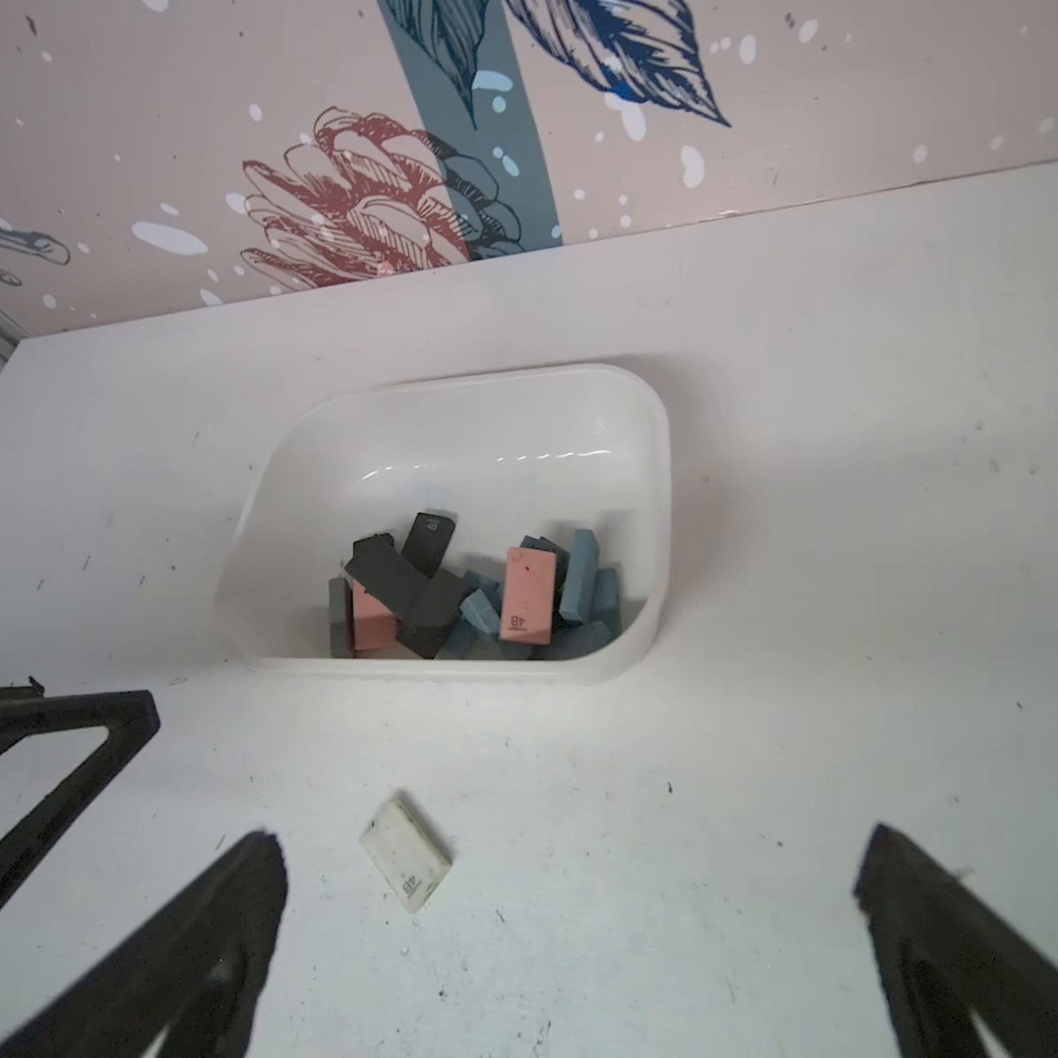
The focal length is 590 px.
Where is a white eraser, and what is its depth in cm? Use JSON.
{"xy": [415, 865], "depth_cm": 28.8}
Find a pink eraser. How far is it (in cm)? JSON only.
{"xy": [526, 607], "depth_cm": 29.9}
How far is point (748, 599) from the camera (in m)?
0.317
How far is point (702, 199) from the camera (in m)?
0.479
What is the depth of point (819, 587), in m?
0.311
